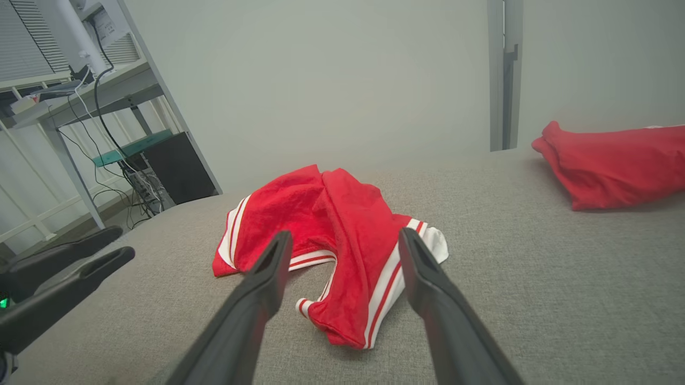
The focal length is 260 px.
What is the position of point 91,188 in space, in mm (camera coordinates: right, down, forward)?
(-2010, -207, 2062)

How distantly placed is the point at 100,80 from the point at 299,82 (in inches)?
30.54

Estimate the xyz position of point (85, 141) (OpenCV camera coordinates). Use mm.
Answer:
(-2006, -572, 2002)

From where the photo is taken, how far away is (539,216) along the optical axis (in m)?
0.265

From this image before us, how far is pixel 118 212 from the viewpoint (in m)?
2.228

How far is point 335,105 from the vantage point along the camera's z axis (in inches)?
29.48

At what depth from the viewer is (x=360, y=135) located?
30.68 inches

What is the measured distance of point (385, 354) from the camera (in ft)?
0.642

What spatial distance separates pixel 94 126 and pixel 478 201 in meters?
2.883

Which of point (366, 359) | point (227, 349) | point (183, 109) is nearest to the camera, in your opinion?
point (227, 349)

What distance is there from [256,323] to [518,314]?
0.198m

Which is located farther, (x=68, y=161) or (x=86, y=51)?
(x=68, y=161)

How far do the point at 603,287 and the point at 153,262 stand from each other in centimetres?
52.7

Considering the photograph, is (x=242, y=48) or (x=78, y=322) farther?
(x=242, y=48)

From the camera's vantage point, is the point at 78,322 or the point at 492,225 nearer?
the point at 492,225

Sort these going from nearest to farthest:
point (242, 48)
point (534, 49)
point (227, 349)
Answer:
point (227, 349)
point (534, 49)
point (242, 48)

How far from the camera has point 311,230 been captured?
0.306m

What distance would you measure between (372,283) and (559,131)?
0.322m

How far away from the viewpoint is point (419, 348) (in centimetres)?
19.2

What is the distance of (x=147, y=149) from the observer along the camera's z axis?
1.438 m

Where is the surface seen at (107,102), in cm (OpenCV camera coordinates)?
(-92.5, -44.3, 101.2)

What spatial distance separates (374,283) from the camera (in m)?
0.202

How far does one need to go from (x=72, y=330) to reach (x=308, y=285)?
1.083 ft
